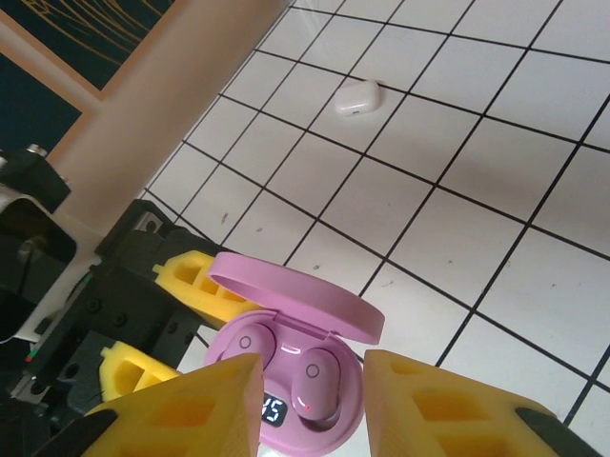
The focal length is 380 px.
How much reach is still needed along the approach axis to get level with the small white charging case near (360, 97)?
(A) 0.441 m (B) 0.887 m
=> A
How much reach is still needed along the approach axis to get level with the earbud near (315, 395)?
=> 0.010 m
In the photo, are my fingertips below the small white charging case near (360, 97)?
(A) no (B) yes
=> B
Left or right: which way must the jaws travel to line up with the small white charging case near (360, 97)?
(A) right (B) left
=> A
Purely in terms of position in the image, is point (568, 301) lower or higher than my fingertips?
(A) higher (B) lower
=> A
